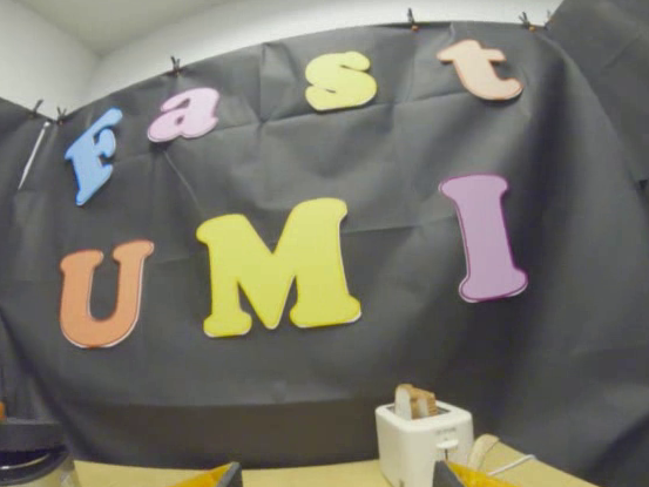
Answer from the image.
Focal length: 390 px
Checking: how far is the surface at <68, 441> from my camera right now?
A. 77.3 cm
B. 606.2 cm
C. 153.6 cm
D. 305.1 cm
A

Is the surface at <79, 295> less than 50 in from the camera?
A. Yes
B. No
A

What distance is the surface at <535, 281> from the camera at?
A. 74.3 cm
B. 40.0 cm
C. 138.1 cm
A

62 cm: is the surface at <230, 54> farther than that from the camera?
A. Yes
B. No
A

